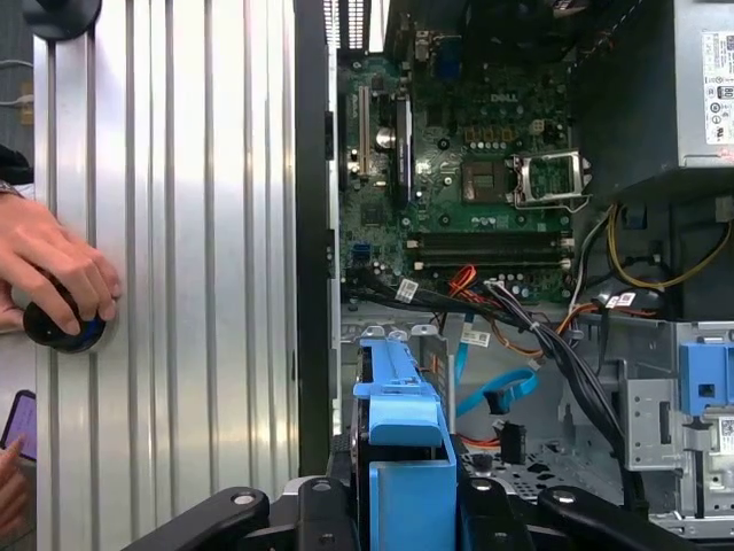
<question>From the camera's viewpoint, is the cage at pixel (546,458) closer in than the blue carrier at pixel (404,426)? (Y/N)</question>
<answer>N</answer>
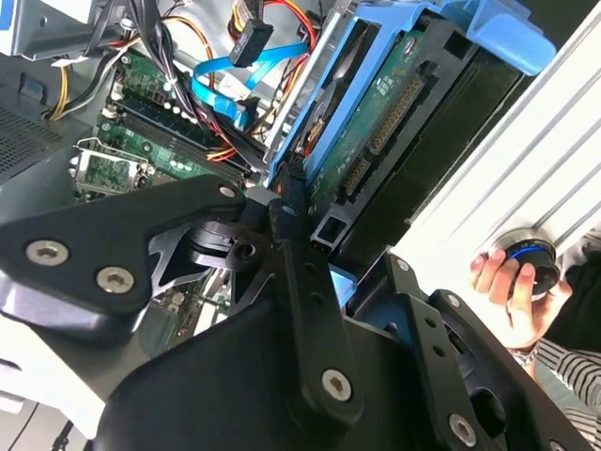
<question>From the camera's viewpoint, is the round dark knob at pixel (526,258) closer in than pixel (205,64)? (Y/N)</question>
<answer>N</answer>
